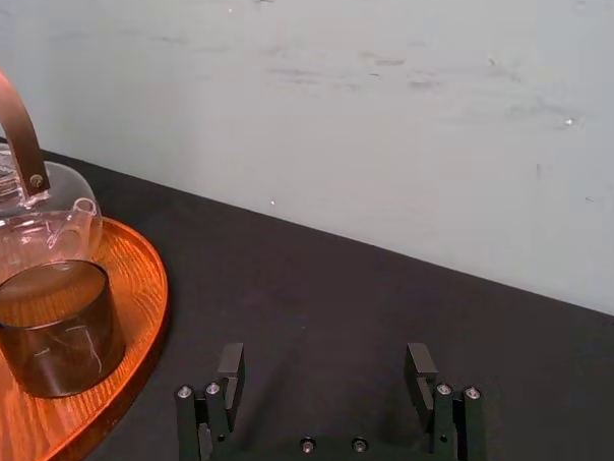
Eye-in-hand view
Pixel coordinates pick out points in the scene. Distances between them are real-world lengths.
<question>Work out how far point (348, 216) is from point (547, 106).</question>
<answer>Approximately 0.198 m.</answer>
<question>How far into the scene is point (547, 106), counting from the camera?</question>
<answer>Approximately 0.286 m.</answer>
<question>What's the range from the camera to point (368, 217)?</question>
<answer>Approximately 0.403 m.</answer>
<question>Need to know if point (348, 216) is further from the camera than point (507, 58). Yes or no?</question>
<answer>Yes.</answer>
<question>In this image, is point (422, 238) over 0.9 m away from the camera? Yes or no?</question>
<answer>No.</answer>
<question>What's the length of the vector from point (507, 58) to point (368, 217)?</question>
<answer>Approximately 0.181 m.</answer>
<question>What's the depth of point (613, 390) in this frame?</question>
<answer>Approximately 0.272 m.</answer>
